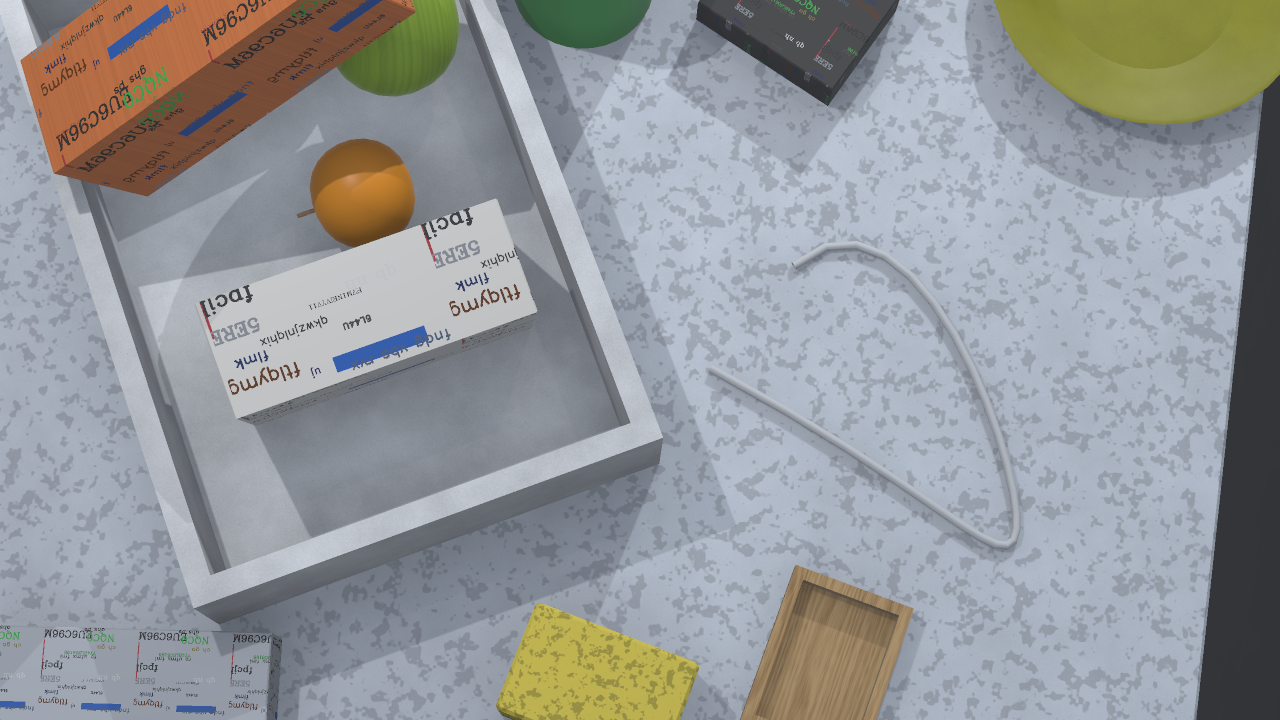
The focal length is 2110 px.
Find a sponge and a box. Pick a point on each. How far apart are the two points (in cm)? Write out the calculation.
Sponge: at (591, 674), depth ≈ 112.1 cm
Box: at (367, 314), depth ≈ 109.8 cm
Difference across the image ≈ 22.4 cm
Depth difference = 112.1 − 109.8 = 2.3 cm
Straight-line distance = √(difference across the image² + depth difference²) = √(22.4² + 2.3²) = 22.5 cm
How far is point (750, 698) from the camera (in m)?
1.148
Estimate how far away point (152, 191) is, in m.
1.163
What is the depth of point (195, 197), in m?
1.218
